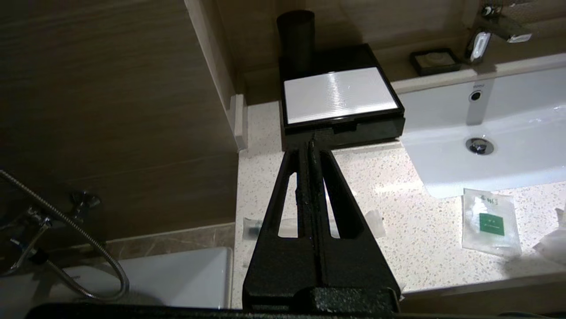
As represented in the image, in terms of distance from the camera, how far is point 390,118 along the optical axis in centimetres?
51.1

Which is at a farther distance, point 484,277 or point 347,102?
point 347,102

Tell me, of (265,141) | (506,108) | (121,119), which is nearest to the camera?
(121,119)

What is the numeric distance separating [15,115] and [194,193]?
351mm

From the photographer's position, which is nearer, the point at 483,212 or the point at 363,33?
the point at 483,212

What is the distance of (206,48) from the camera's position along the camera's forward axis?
456mm

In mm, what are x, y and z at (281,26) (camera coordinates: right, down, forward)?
(-1, -271, 565)

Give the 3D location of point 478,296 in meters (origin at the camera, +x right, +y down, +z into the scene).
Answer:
(0.274, 0.185, 0.397)

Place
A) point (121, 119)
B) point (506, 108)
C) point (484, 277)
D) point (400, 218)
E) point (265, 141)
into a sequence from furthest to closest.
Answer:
point (506, 108), point (265, 141), point (121, 119), point (400, 218), point (484, 277)

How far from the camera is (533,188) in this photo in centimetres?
43.7

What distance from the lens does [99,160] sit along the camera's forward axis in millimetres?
587

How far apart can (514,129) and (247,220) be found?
2.284ft

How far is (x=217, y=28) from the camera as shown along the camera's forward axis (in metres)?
0.57

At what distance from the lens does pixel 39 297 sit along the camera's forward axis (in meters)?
0.72

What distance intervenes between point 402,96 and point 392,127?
0.19 meters

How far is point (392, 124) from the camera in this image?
1.700 ft

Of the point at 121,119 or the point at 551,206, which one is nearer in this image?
the point at 551,206

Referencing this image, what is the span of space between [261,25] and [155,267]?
2.081ft

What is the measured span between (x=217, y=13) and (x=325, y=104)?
297 mm

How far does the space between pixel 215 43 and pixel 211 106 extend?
121 mm

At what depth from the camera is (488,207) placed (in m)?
0.41

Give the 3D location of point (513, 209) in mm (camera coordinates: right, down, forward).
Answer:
(330, 65, 405)

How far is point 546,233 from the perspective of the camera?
1.269 ft
